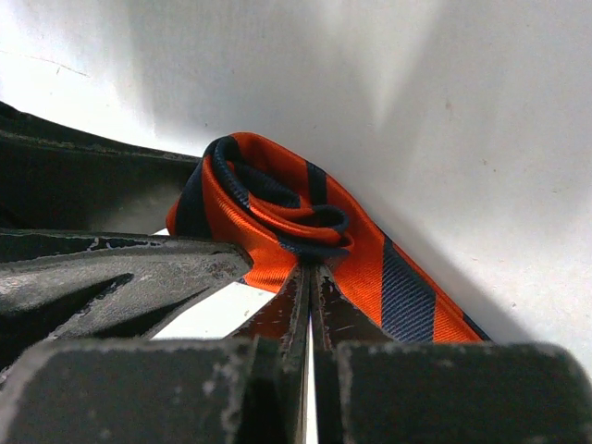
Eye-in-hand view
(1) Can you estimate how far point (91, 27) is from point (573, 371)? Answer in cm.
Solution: 24.1 centimetres
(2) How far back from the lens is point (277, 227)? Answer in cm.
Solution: 12.5 centimetres
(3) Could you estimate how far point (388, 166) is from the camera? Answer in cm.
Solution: 13.4 centimetres
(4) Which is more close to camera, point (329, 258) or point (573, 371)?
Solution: point (573, 371)
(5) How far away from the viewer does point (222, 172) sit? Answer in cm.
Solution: 12.7 centimetres
